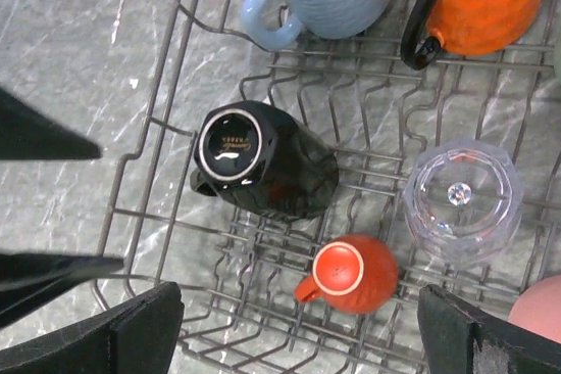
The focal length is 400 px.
Q: Scanning the image left to right, which of the black mug at [260, 160] or the orange mug at [353, 276] would the arm reach last?
A: The orange mug.
Q: Sweeping your gaze from the left side of the picture, which of the orange mug at [353, 276] or the black mug at [260, 160] would you notice later?
A: The orange mug.
Q: If this photo were flipped upside down, would the orange mug at [353, 276] appear above the black mug at [260, 160]?
A: Yes.
